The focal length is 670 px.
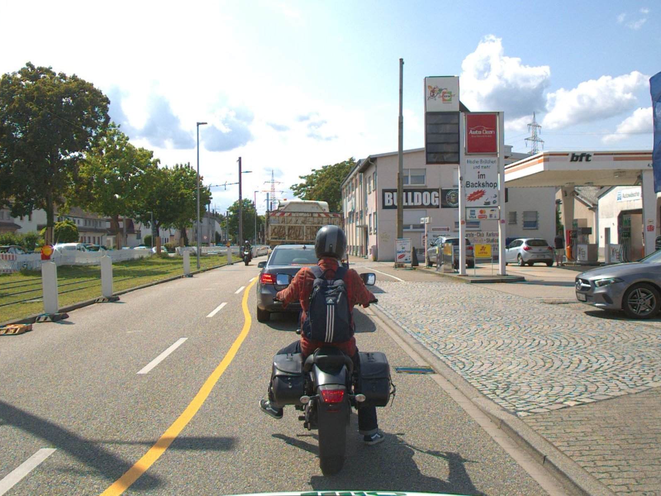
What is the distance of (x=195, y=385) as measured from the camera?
7.33 metres

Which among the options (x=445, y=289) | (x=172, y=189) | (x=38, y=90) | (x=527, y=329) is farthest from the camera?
(x=172, y=189)

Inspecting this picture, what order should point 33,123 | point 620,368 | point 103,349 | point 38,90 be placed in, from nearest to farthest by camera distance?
point 620,368, point 103,349, point 38,90, point 33,123

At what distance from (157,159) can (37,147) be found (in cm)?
2082

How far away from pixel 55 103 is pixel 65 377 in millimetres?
34326

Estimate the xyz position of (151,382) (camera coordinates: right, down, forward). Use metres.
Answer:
(-1.98, 1.42, 7.37)

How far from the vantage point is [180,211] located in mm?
75186

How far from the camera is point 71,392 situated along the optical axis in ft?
23.5

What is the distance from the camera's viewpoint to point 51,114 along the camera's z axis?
38.8m

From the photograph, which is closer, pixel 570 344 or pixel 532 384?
pixel 532 384

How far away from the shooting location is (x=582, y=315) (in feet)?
42.0

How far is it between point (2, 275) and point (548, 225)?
45.5m

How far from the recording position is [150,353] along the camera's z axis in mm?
9350

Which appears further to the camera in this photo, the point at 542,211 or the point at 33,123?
the point at 542,211

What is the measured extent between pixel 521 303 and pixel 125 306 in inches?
380

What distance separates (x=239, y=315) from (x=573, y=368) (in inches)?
312

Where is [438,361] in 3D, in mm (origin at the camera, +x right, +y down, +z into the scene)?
(1400, 1405, 8713)

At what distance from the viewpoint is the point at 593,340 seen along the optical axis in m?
9.72

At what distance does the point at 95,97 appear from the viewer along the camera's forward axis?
42.7 metres

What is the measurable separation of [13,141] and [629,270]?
3556 cm

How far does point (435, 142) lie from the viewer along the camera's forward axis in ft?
83.9

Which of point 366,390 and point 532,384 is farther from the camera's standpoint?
point 532,384

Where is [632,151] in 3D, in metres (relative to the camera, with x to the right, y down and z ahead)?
(12.96, -3.95, 28.89)
